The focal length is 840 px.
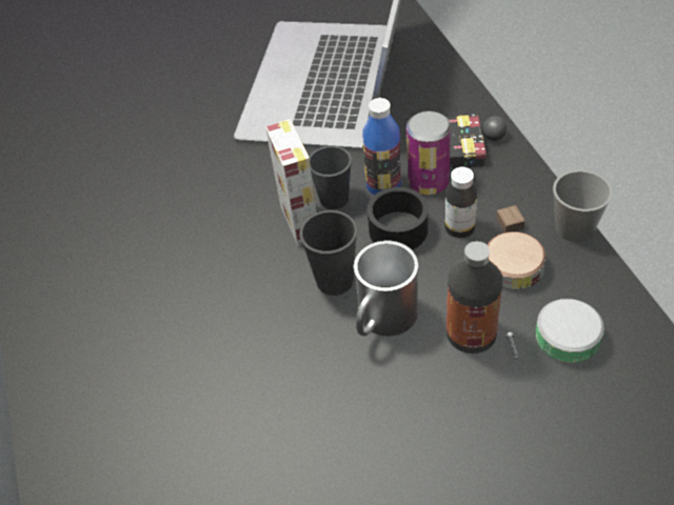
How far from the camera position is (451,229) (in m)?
1.270

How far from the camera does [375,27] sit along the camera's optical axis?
5.317ft

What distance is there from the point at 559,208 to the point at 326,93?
1.633 ft

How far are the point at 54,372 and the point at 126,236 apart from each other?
10.17 inches

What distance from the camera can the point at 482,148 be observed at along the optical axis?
1358 millimetres

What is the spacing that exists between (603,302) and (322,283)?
39.3 centimetres

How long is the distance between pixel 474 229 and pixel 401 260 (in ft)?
0.580

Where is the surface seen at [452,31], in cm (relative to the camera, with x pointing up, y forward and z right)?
(73.3, 279.1, 38.1)

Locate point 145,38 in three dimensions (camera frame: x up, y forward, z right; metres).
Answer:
(0.428, 1.682, -0.382)

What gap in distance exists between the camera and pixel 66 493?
1056 millimetres

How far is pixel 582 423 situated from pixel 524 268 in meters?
0.231

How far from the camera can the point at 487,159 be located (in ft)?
4.531

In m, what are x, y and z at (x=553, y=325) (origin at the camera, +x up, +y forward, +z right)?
(-0.097, 1.119, 0.286)

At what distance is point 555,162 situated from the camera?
235.9 cm

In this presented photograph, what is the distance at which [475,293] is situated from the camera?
1.047 meters

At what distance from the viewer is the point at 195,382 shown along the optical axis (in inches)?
45.20

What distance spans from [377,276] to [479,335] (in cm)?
17.2

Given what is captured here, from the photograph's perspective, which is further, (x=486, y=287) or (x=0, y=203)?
(x=0, y=203)

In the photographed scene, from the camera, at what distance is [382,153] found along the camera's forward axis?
1.273 meters
